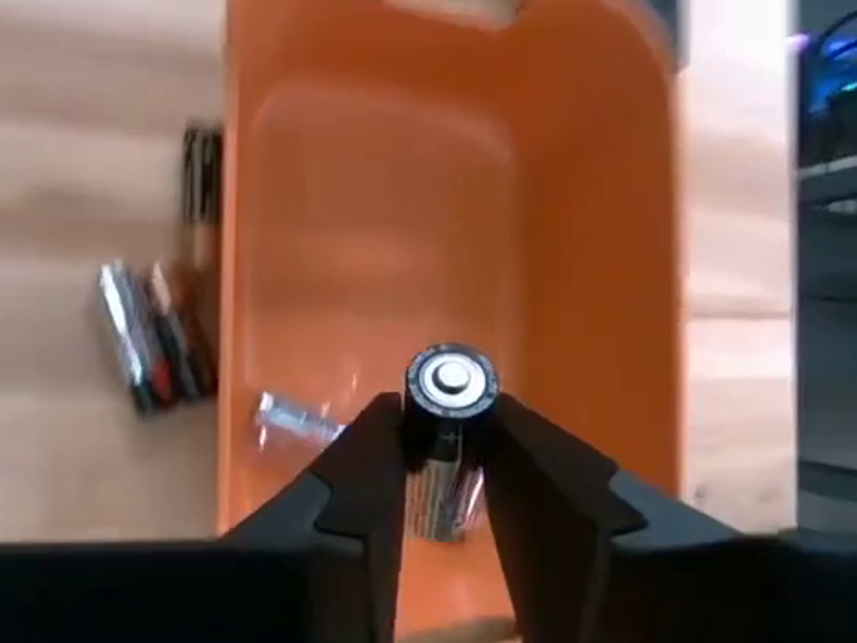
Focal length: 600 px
Measured against the claw, the battery at <140, 358> lies left.
The battery at <140, 358> lies ahead of the gripper tips, along the gripper axis, by 8 centimetres.
Projected onto the approach axis, the distance from the fingertips to the orange bin at <449, 147> comes to 16 centimetres.
